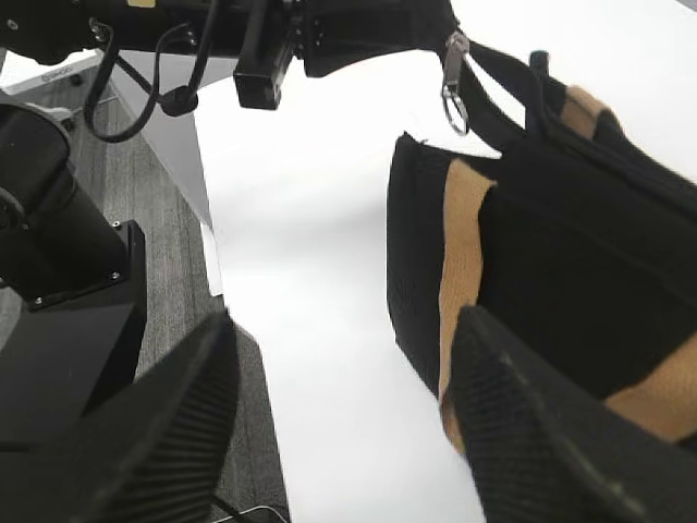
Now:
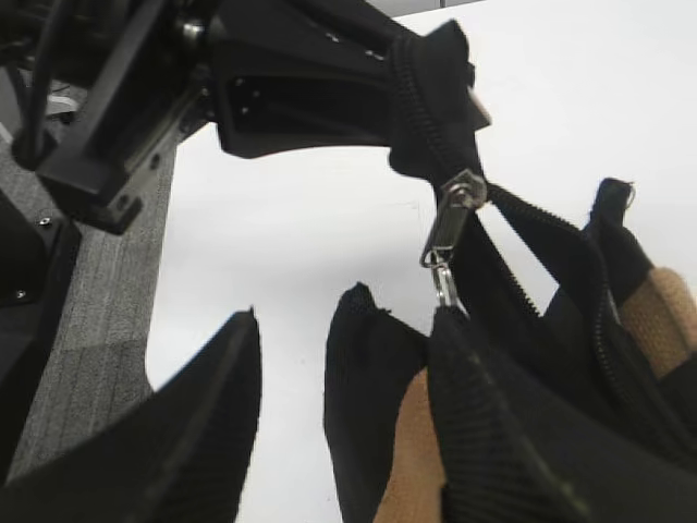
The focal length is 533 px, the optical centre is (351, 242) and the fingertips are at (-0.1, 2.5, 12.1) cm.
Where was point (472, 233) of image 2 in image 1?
[465, 73]
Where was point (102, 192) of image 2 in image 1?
[270, 77]
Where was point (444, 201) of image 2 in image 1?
[449, 51]
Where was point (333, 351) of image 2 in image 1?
[394, 180]
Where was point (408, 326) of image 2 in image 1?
[438, 148]
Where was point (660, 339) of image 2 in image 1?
[581, 126]
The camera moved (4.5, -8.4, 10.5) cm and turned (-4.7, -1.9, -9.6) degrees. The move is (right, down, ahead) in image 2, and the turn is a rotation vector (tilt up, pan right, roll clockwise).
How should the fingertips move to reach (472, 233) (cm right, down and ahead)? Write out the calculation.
In image 1: (465, 73)
Lens distortion: small
With the camera's turn undone = (465, 73) rotated by (4.7, 1.9, 9.6) degrees = (519, 46)
Parallax in y = 46 - 233 = -187 px
Pixels from centre = 46 - 242 = -196 px
Depth = (focal length × move down - pixels from centre × move ahead) / parallax = (533 × (-8.4) - (-196) × 10.5) / (-187) = (-4477.2 - (-2058)) / (-187) = -2419.2 / (-187) = 12.9 cm
Right of the camera = (x - centre x) × depth / focal length = (472 - 351) × 12.9 / 533 = 2.9 cm
Down from the camera = (y - centre y) × depth / focal length = (233 - 242) × 12.9 / 533 = -0.2 cm
From the fingertips = (right, down, depth) - fingertips = (2.9, -0.2, 12.9) - (-0.1, 2.5, 12.1) = (3.0, -2.7, 0.8) cm
Is that point where the fingertips would close? no
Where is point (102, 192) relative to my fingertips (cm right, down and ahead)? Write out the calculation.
In image 1: (270, 77)
Lens distortion: small
With the camera's turn undone = (270, 77) rotated by (4.7, 1.9, 9.6) degrees = (319, 18)
Parallax in x = 319 - 102 = 217 px
Pixels from centre = 319 - 351 = -32 px
Depth = (focal length × move right - pixels from centre × move ahead) / parallax = (533 × 4.5 - (-32) × 10.5) / 217 = (2398.5 - (-336)) / 217 = 2734.5 / 217 = 12.6 cm
Right of the camera = (x - centre x) × depth / focal length = (102 - 351) × 12.6 / 533 = -5.9 cm
Down from the camera = (y - centre y) × depth / focal length = (192 - 242) × 12.6 / 533 = -1.2 cm
From the fingertips = (right, down, depth) - fingertips = (-5.9, -1.2, 12.6) - (-0.1, 2.5, 12.1) = (-5.8, -3.7, 0.5) cm
Is that point where the fingertips would close? no
